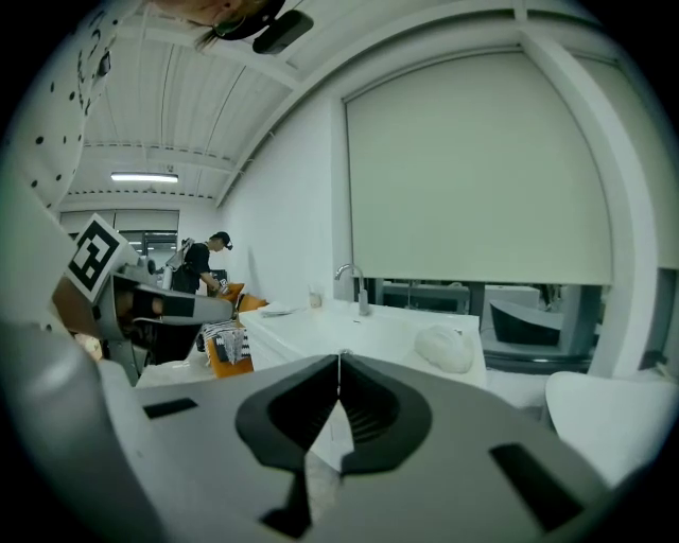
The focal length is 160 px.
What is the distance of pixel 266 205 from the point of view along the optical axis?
159.4 cm

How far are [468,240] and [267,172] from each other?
2.02 metres

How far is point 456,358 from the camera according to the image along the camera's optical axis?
0.31 m

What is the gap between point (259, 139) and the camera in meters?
1.59

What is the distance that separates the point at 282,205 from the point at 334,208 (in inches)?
25.52

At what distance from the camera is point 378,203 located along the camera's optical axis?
0.97m

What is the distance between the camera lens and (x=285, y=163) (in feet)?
4.41

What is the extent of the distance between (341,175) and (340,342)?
3.495 feet

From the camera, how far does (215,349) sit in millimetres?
889

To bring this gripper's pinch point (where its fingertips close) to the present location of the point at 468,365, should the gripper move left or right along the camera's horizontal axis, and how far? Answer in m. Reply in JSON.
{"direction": "right", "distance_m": 0.314}

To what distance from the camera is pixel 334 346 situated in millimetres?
638

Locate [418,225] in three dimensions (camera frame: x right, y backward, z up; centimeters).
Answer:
(42.3, -82.2, 25.9)

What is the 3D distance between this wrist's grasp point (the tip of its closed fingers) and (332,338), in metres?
0.65

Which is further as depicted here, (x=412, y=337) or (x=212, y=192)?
(x=212, y=192)

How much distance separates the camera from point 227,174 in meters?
2.51

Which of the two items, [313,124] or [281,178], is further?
[281,178]

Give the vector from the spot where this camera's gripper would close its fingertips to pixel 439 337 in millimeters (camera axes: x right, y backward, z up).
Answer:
(283, -289, -132)

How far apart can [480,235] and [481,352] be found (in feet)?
1.84

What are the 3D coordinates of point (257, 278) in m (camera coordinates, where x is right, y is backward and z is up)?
(-1.017, -1.810, -0.075)

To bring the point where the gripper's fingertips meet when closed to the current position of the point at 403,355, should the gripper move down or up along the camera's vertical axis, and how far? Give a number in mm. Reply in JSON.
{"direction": "down", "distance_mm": 207}

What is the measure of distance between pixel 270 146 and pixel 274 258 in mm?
1450

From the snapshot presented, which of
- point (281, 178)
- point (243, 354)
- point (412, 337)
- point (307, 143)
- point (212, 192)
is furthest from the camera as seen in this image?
point (212, 192)

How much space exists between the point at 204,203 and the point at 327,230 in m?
4.29

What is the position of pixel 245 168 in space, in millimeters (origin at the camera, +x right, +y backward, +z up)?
(-1608, -2184, 1744)

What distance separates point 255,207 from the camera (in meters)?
1.82

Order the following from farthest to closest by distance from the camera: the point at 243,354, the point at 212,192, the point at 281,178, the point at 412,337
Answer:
the point at 212,192
the point at 281,178
the point at 243,354
the point at 412,337
